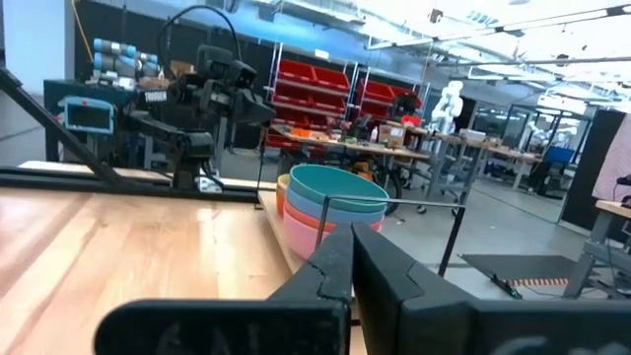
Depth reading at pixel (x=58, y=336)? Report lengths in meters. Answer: 0.32 meters
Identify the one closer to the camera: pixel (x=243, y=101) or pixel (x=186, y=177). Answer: Pixel (x=243, y=101)
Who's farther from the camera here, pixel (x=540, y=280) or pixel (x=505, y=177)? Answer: Pixel (x=505, y=177)
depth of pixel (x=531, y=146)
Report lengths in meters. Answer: 5.37 meters
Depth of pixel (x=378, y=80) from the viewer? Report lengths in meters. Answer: 5.17 meters
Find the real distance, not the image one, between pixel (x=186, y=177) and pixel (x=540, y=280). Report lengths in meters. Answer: 2.93 meters
